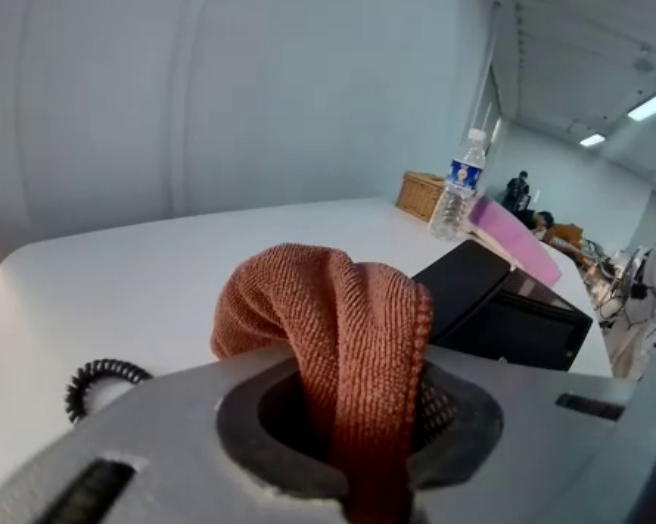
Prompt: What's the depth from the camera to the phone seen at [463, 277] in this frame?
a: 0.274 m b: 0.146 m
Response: b

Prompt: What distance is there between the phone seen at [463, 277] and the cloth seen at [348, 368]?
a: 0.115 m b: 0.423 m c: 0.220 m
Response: a

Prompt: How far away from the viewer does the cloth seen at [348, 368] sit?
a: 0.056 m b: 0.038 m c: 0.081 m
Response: c

